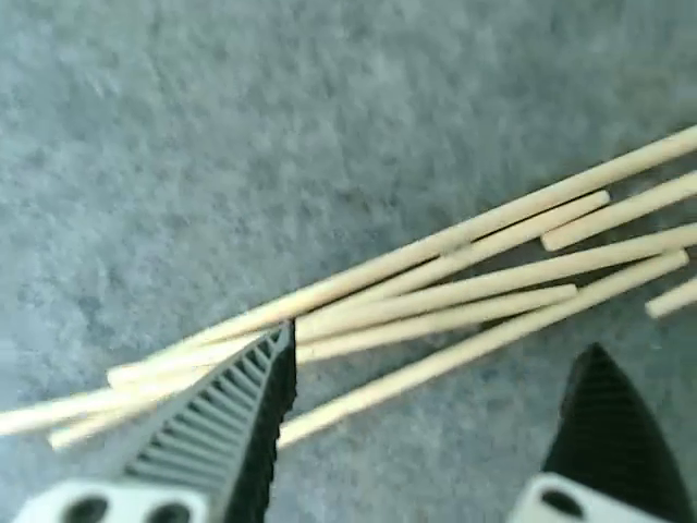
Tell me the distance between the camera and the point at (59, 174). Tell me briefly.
Roughly 5.9 inches.
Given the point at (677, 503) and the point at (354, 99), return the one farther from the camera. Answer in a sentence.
The farther one is the point at (354, 99).
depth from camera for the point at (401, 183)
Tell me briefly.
Close to 5.4 inches.
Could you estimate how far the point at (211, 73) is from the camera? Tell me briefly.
Approximately 5.5 inches.
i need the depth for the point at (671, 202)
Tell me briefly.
Approximately 5.1 inches.
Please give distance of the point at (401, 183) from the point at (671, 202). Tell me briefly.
2.8 inches or so.
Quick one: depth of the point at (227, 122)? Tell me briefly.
5.5 inches from the camera.
